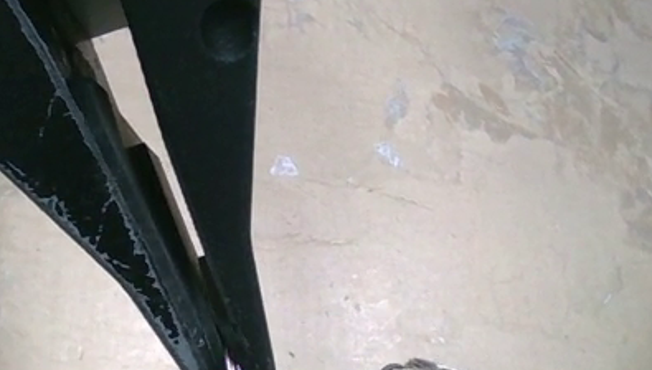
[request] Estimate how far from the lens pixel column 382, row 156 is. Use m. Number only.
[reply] 0.466
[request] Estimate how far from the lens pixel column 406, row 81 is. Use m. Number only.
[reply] 0.504
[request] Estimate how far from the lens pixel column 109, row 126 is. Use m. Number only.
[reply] 0.103
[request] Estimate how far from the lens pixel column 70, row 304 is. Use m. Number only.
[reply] 0.363
